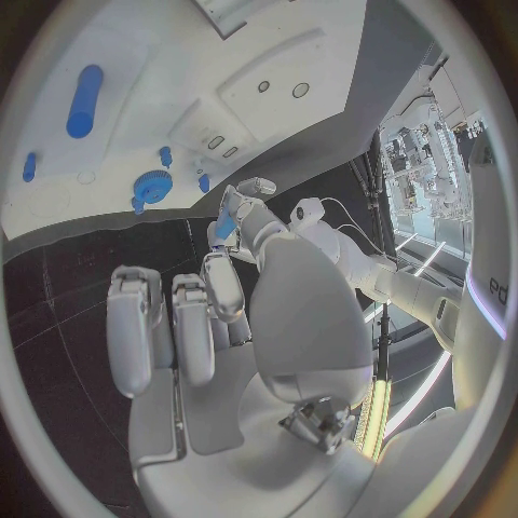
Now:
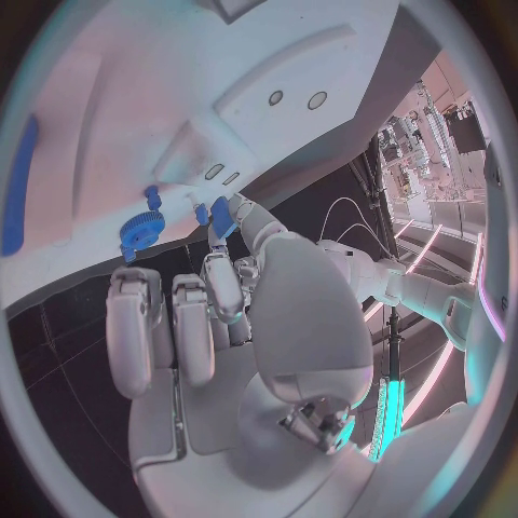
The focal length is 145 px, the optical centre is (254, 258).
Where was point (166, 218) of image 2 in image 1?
[174, 180]
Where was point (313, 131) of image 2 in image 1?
[303, 118]
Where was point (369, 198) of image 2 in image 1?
[368, 197]
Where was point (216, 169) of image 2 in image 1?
[217, 141]
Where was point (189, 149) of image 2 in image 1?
[197, 120]
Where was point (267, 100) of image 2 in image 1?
[256, 88]
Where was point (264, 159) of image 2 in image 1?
[260, 139]
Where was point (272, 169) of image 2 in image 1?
[269, 152]
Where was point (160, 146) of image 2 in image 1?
[176, 114]
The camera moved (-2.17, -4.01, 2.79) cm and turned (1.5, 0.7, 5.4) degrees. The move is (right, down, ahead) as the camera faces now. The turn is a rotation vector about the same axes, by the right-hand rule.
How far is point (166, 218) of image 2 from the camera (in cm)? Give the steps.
Match in image 1: (174, 180)
Lens distortion: too large to triangulate
Depth ≈ 18.9 cm
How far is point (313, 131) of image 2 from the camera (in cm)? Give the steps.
Match in image 1: (303, 118)
Lens distortion: too large to triangulate
Depth ≈ 15.9 cm
